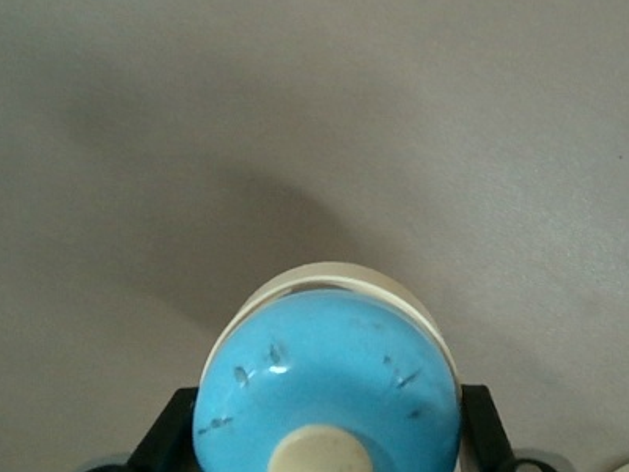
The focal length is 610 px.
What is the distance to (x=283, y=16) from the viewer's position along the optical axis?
0.741 feet

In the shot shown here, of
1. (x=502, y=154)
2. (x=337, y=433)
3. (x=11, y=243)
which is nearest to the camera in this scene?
(x=337, y=433)

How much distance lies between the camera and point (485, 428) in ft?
0.432

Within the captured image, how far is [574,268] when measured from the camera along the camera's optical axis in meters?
0.231

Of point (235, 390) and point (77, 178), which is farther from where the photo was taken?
point (77, 178)

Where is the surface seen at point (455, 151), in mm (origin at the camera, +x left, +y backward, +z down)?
(-54, -228, -32)

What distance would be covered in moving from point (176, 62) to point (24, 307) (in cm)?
11.4

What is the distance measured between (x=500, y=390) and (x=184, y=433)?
14.2 centimetres

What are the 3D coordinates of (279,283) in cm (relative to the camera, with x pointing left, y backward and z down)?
(0.9, -15.9, 1.2)

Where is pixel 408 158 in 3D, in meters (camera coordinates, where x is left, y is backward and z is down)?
(-0.036, -0.230, -0.030)

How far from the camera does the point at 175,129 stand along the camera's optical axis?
0.236 meters

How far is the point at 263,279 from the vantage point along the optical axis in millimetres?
242

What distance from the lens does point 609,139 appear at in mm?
222

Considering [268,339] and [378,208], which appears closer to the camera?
[268,339]

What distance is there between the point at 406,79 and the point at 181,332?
132mm

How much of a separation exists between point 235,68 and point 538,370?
16.7 centimetres

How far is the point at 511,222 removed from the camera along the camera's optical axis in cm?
23.1

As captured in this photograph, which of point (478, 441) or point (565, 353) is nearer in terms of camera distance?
point (478, 441)

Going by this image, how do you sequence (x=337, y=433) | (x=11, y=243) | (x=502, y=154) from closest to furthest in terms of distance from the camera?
(x=337, y=433) < (x=502, y=154) < (x=11, y=243)

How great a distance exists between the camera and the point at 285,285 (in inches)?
6.14

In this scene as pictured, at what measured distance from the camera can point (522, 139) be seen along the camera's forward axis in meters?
0.225

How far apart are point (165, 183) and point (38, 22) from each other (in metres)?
0.077

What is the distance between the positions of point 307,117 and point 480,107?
0.217 feet
